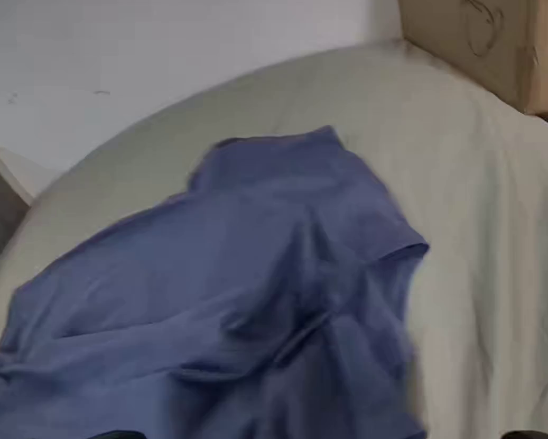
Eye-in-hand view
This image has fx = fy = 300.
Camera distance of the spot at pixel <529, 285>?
156 millimetres
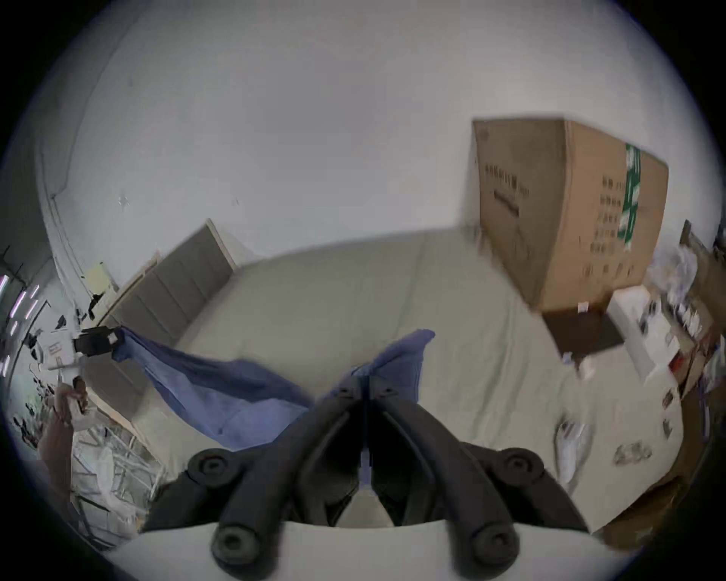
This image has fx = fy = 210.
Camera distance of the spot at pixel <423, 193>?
897 millimetres
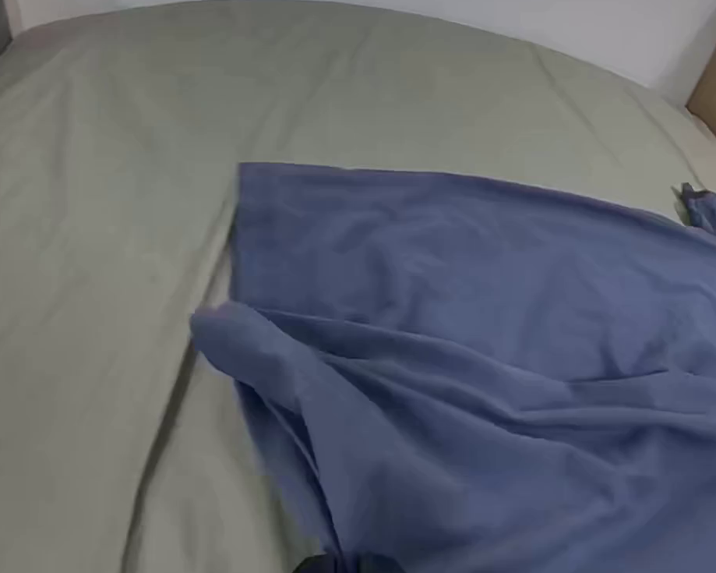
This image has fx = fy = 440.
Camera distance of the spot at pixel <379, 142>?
358 millimetres
